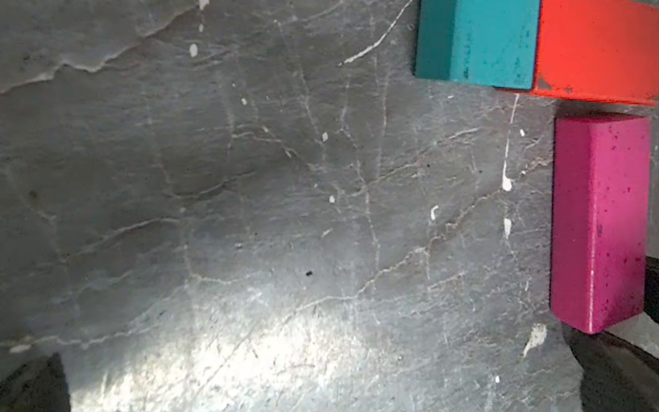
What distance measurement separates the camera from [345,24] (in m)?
0.125

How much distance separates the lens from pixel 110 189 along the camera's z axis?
108 millimetres

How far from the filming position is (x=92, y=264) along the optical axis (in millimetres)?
110

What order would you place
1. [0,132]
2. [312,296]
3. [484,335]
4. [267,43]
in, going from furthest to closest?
[484,335] > [312,296] > [267,43] > [0,132]

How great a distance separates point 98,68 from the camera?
3.98 inches

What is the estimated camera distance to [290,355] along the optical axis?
139mm

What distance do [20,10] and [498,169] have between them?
0.420ft

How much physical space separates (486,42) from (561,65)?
0.029m

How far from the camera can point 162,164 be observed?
11.2cm

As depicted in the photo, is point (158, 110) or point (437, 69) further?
point (437, 69)

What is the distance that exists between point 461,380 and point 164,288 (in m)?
0.095

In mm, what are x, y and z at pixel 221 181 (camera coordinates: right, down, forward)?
(-24, -6, 119)

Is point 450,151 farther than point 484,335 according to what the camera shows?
No

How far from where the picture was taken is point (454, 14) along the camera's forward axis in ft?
0.406

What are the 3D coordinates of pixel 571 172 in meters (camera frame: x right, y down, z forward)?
(0.075, -0.011, 0.169)

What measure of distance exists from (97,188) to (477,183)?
0.335 feet

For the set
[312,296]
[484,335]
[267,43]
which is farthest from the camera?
[484,335]

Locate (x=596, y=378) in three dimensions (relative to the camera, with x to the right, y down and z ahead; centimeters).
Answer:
(4.6, 2.7, 10.2)

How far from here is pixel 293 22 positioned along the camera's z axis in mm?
118

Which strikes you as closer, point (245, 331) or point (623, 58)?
point (245, 331)

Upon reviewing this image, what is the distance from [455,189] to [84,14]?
0.341 ft

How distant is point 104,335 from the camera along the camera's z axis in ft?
0.377

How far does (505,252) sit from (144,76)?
0.117 metres
